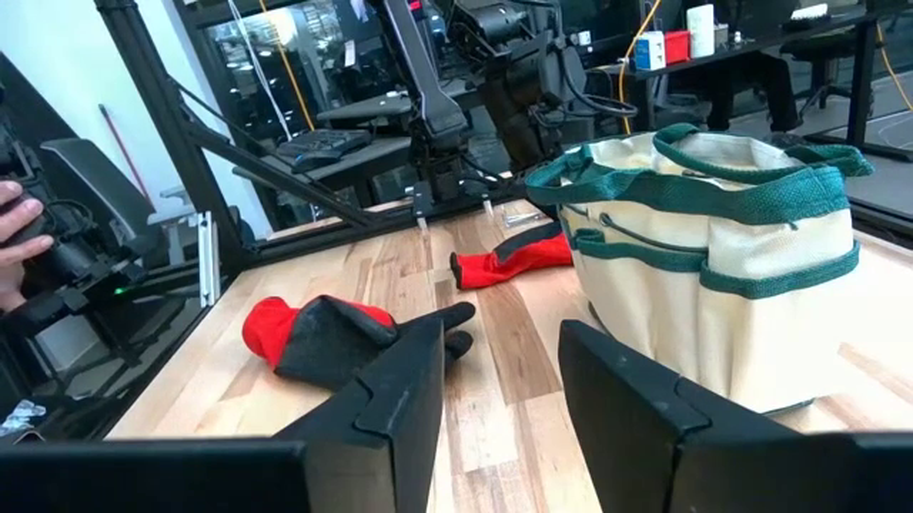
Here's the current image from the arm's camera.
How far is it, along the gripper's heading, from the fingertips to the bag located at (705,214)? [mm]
114 millimetres
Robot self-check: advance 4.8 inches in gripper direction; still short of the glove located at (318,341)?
yes
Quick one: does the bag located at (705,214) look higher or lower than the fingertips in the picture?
higher
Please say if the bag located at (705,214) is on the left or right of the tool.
right
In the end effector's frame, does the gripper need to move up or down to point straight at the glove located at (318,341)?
down
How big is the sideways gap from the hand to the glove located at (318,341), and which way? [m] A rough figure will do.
left: 0.14 metres
